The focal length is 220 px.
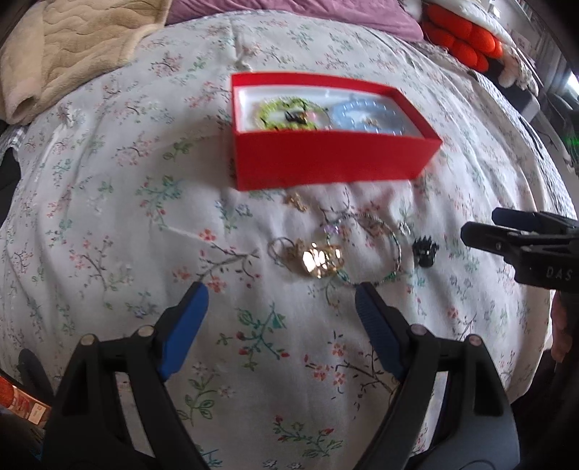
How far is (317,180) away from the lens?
0.583 feet

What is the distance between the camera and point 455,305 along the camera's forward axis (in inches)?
5.51

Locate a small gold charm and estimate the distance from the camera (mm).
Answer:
(297, 202), 174 mm

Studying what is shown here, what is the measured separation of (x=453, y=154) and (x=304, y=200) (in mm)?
236

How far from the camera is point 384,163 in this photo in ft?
0.556

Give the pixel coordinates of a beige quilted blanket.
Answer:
(61, 47)

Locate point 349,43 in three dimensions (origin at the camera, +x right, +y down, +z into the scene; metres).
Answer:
(0.130, -0.348, 0.299)

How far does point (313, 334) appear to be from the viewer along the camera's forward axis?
129 millimetres

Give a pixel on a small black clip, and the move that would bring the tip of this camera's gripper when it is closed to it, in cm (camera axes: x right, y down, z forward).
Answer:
(425, 251), offset (12.2, -1.5, 2.6)

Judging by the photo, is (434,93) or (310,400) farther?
(434,93)

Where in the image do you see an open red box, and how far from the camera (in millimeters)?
[325,159], 156 millimeters

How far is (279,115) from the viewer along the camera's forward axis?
0.161 metres

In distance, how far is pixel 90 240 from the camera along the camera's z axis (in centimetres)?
14.1

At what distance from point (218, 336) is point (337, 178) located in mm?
149

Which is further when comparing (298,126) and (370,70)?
(370,70)

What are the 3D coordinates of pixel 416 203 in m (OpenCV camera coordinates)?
(0.130, -0.023, 0.184)

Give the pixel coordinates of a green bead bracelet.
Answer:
(285, 112)

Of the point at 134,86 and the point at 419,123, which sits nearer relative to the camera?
the point at 419,123

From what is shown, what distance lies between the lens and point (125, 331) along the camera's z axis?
0.114 m

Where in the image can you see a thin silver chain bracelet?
(376,246)

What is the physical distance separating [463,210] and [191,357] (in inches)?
11.22

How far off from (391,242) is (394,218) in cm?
2.4

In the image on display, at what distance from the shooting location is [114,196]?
0.159 m
